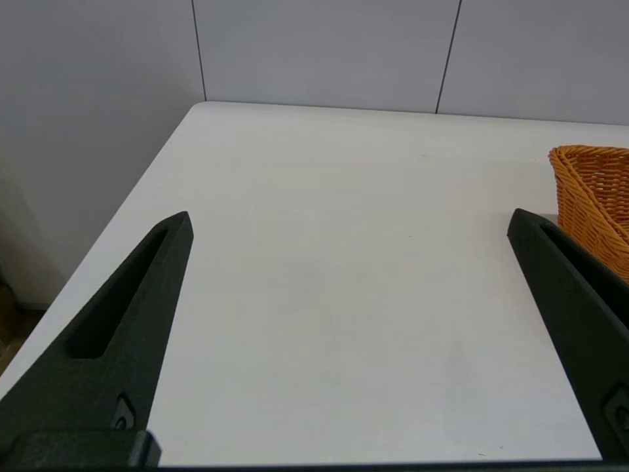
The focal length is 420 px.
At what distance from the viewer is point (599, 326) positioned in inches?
3.24

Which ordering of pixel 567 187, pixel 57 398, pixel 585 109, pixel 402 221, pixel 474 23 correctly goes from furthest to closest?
pixel 585 109
pixel 474 23
pixel 402 221
pixel 567 187
pixel 57 398

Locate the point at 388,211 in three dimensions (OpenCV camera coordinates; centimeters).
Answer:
(8.7, -2.8, 49.0)

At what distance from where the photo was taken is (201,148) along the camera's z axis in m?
0.580

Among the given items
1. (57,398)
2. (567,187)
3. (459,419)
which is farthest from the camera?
(567,187)

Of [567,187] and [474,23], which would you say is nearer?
[567,187]

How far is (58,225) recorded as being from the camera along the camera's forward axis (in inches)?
36.47

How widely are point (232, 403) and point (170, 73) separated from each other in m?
0.569

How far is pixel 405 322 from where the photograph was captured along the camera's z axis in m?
0.367

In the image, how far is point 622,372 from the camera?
0.249 ft

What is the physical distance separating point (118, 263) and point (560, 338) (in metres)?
0.388

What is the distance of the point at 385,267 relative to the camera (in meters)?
0.419

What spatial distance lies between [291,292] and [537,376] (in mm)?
217

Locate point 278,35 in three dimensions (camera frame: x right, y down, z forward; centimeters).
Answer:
(-5.3, -30.1, 63.8)

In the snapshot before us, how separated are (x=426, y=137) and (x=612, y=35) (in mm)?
315

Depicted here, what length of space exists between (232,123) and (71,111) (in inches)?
12.63

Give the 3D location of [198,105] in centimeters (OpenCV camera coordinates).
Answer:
(-18.6, -20.9, 68.6)

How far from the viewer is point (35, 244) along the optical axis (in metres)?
0.975

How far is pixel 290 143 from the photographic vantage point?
603 mm

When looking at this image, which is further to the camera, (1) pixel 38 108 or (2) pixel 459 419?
(1) pixel 38 108

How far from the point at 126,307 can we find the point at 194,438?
0.231m

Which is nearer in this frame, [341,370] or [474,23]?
[341,370]

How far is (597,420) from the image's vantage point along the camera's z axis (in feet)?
0.273
